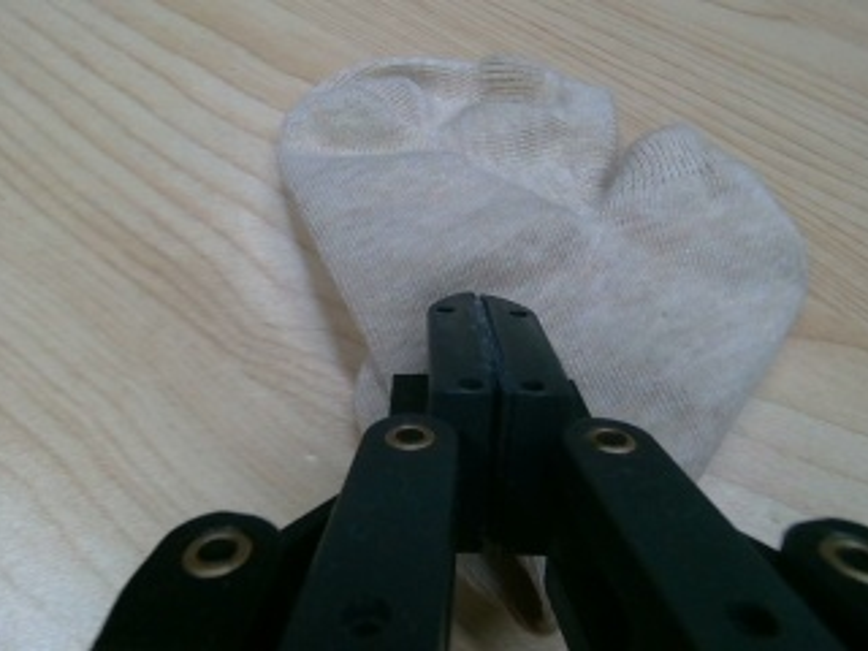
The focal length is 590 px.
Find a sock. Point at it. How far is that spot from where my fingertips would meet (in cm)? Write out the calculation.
Where the fingertips would meet: at (474, 359), depth: about 11.2 cm
Sock: at (465, 183), depth: about 12.1 cm
Ahead = object depth - fingertip depth = 12.1 - 11.2 = 0.9 cm
Right of the fingertips: about -0.1 cm
Down from the fingertips: about -3.6 cm
Straight-line distance = sqrt(ahead^2 + right^2 + down^2) = sqrt(0.9^2 + (-0.1)^2 + (-3.6)^2) = 3.7 cm
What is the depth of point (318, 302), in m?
0.12
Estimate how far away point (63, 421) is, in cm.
10.5
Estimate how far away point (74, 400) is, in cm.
10.7
